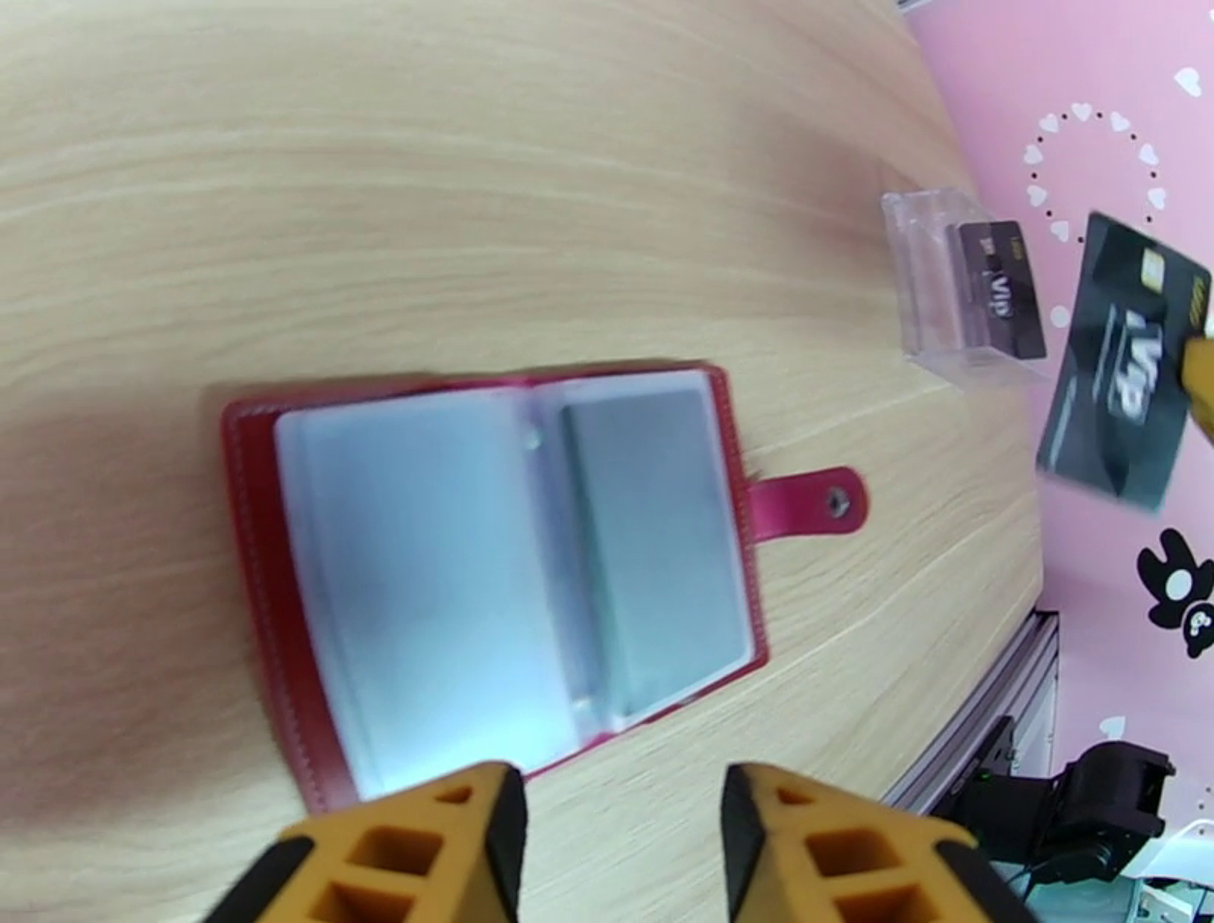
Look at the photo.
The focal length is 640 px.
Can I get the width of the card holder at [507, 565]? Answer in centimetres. I'd say 9.9 centimetres.
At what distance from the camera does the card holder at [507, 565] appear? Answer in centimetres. It's about 15.2 centimetres away.
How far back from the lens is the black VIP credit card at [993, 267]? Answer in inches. I'd estimate 12.5 inches.
